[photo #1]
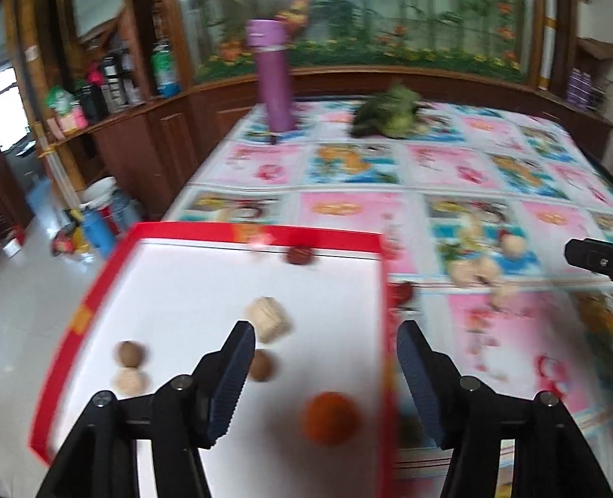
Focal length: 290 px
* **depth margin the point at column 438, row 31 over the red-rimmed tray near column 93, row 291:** 29.8 in
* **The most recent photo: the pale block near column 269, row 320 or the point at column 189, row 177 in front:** the pale block near column 269, row 320
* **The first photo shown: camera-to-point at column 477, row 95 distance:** 41.3 in
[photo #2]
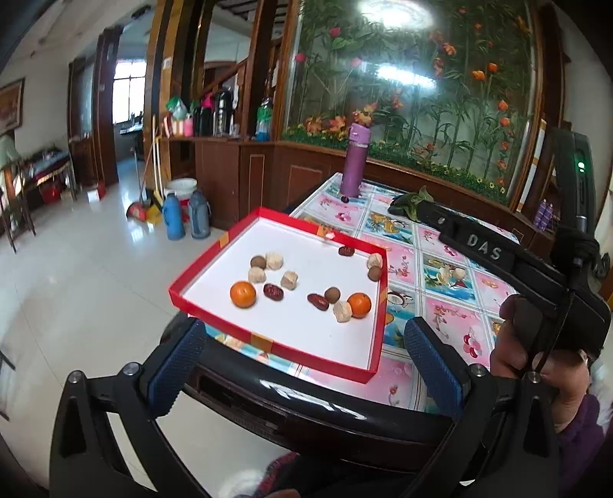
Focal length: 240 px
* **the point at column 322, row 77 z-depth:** 48.2 in
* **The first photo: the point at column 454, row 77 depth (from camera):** 40.0 in
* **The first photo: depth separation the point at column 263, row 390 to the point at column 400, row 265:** 3.0 in
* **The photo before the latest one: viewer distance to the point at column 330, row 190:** 13.7 in
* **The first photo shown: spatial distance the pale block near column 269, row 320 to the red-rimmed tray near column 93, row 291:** 6.8 in
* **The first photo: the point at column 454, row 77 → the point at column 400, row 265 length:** 49.1 in
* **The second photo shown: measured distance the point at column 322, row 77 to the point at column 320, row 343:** 62.4 in
